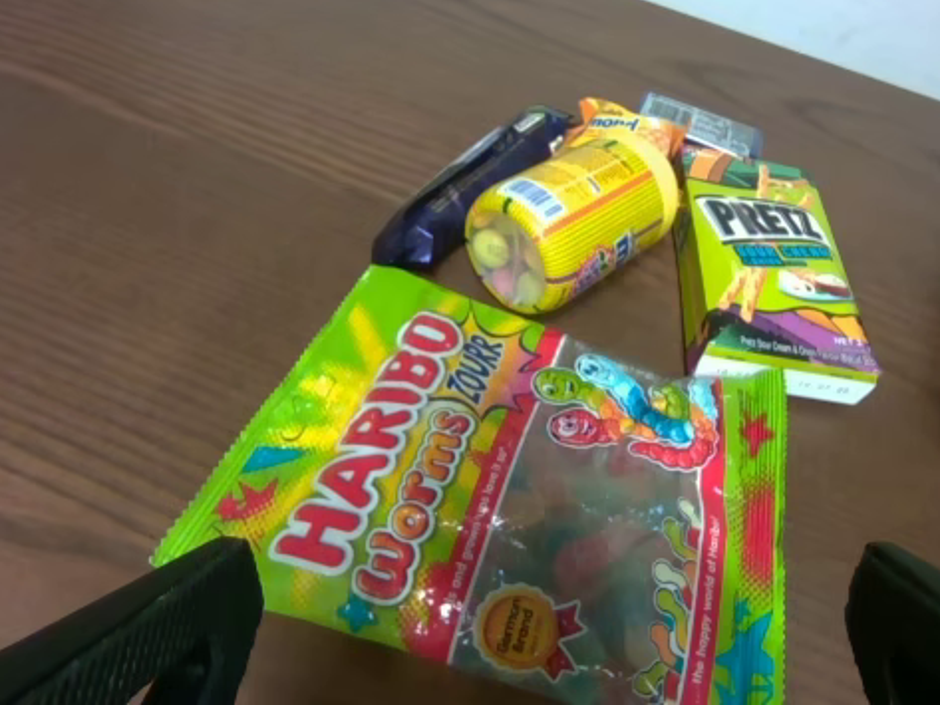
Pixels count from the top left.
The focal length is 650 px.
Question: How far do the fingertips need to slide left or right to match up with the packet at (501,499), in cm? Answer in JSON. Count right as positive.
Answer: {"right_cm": -1.5}

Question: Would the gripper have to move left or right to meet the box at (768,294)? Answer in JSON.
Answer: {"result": "right"}

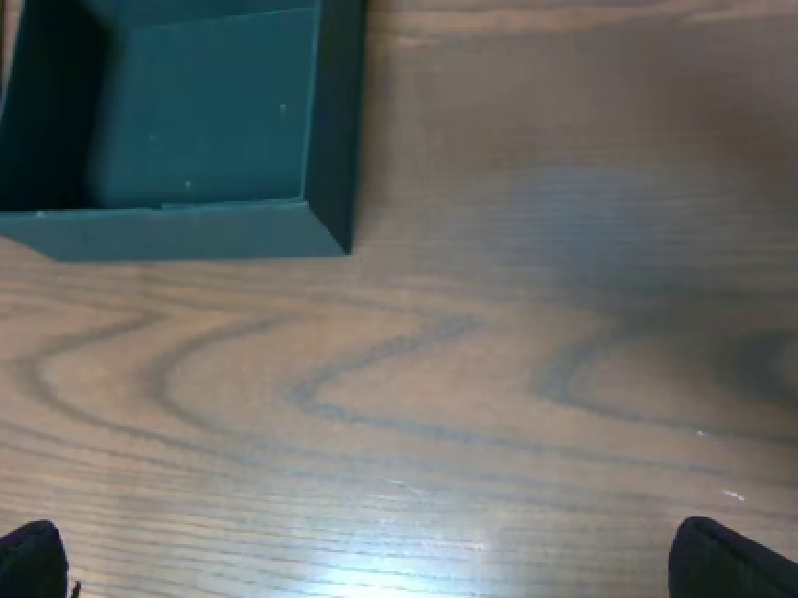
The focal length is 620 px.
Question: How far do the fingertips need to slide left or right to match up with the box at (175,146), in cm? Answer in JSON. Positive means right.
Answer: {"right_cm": -12.6}

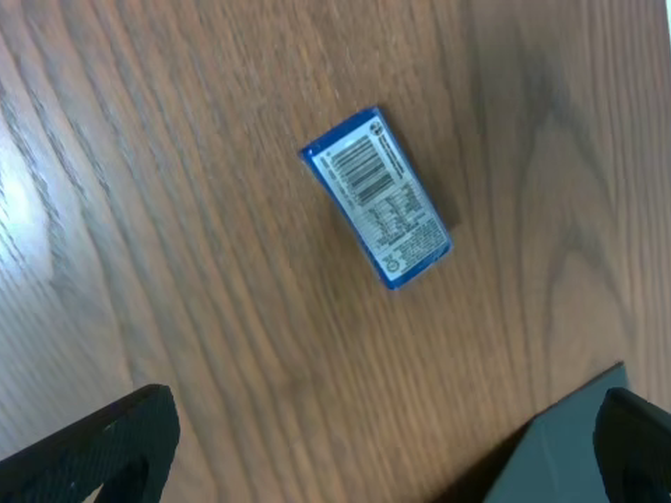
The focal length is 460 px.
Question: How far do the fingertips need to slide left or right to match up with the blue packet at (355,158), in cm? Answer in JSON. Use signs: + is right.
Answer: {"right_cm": -1.1}

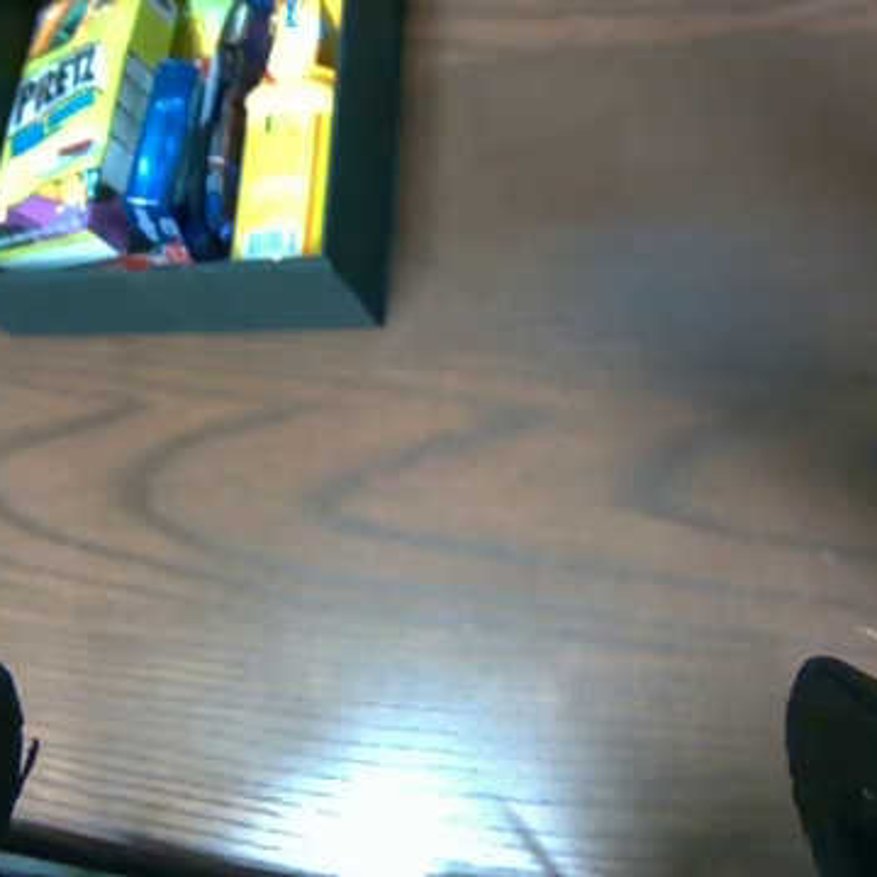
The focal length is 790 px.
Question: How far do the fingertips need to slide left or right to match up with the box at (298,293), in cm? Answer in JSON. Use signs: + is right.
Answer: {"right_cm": -4.2}

